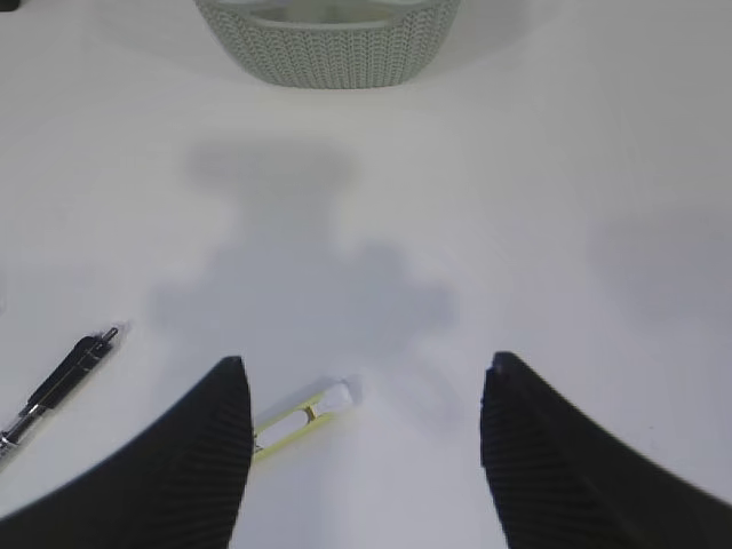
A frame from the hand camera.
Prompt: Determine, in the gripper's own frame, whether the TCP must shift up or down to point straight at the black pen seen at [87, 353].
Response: down

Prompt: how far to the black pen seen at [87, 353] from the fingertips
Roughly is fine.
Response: 9 inches

